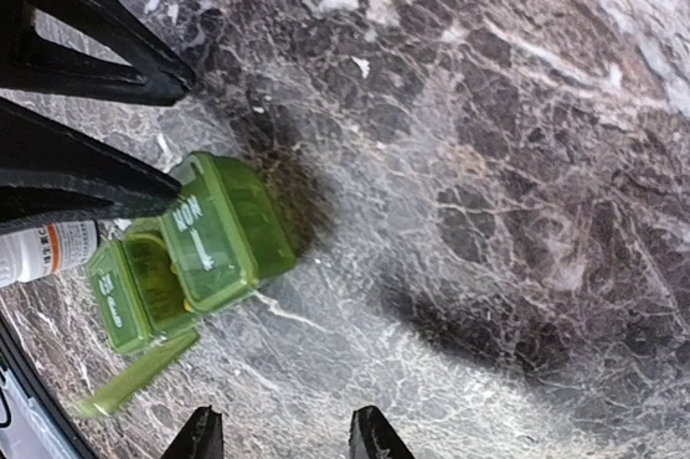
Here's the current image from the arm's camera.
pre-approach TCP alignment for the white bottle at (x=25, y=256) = Left by 11.3 cm; up by 0.1 cm
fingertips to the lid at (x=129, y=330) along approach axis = 3.9 cm
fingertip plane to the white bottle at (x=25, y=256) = 7.3 cm
